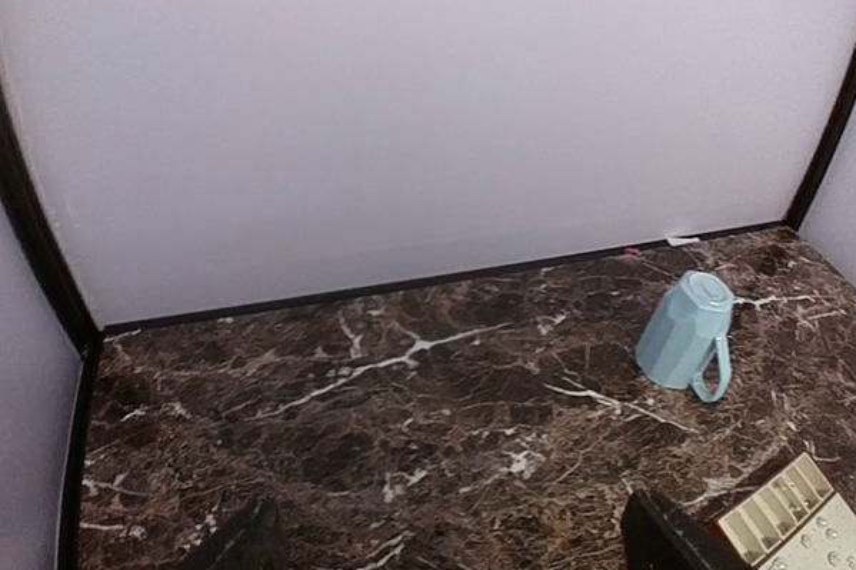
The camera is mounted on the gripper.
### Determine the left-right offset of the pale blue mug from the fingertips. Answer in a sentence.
Measured left/right from the fingertips, the pale blue mug sits 8.9 inches right.

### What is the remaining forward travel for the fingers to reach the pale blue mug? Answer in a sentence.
Along the gripper's pointing direction, the pale blue mug lies ahead of the fingertips by 12.2 inches.

